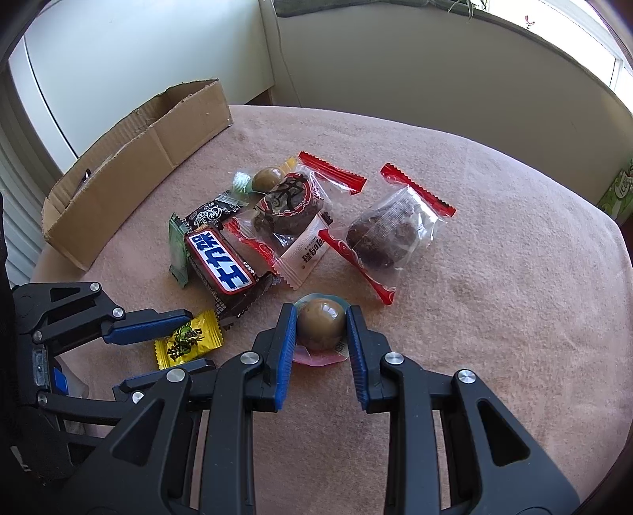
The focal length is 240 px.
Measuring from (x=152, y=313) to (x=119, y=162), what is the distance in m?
0.148

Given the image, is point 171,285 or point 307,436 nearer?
point 307,436

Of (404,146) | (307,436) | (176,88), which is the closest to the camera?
(307,436)

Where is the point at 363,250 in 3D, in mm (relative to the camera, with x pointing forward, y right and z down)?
(122, 23, 0)

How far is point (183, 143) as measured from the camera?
21.4 cm

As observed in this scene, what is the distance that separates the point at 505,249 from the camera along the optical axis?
5.40 inches

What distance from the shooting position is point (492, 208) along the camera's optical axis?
15.7 centimetres

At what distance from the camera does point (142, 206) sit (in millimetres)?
201

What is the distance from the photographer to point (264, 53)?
1.829 ft

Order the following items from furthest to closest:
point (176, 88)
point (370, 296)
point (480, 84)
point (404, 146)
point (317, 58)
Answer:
point (317, 58), point (480, 84), point (176, 88), point (404, 146), point (370, 296)

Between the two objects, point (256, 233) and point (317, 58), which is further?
point (317, 58)

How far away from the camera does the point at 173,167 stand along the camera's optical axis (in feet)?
0.714

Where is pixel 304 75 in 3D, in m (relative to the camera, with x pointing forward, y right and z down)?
(0.588, -0.039, -0.518)

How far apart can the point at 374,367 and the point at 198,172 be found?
9.18 inches

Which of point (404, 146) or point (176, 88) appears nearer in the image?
point (404, 146)

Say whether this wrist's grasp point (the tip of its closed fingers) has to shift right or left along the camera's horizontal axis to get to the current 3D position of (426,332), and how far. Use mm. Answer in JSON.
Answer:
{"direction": "right", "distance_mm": 58}

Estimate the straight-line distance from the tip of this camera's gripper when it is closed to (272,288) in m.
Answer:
0.034

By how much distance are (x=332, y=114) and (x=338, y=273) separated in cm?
20.2

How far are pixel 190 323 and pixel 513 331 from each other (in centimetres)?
19.5

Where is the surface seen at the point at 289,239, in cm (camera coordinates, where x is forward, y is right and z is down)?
(14.5, -1.7, -0.7)

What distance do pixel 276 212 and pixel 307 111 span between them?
18.9 cm

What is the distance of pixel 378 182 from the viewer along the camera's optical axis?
0.183 meters

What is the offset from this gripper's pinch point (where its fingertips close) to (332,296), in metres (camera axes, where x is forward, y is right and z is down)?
(0.002, 0.007, -0.011)

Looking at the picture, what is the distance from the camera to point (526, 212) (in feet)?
0.495

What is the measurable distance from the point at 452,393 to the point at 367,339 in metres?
0.040

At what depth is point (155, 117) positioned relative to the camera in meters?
0.286

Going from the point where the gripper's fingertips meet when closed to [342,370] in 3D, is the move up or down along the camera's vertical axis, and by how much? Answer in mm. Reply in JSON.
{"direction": "down", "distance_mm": 24}
